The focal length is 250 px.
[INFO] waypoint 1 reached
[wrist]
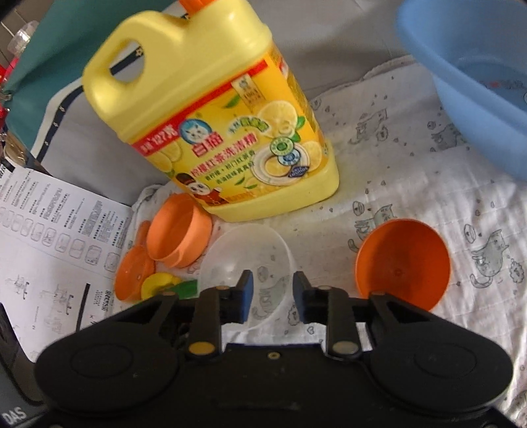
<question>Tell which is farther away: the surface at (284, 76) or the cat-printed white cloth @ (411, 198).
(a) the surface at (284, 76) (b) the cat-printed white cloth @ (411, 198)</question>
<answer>b</answer>
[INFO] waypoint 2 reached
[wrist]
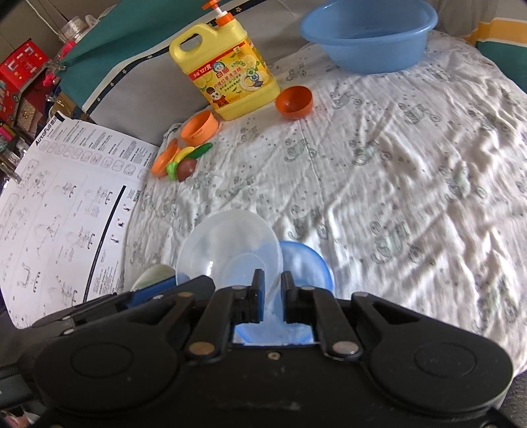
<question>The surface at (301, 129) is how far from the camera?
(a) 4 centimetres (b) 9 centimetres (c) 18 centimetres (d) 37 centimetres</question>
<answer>d</answer>
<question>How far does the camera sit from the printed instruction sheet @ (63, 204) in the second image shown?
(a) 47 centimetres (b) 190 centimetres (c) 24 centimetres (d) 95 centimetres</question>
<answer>a</answer>
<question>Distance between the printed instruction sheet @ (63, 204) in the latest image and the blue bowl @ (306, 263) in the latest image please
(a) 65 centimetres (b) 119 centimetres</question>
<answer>a</answer>
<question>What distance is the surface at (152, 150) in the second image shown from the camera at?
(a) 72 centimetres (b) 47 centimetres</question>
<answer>a</answer>
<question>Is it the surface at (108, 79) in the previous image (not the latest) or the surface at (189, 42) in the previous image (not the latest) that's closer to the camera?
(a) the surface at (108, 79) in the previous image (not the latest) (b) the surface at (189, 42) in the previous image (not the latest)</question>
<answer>b</answer>
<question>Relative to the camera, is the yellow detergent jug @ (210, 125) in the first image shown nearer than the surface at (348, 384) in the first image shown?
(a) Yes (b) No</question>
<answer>b</answer>
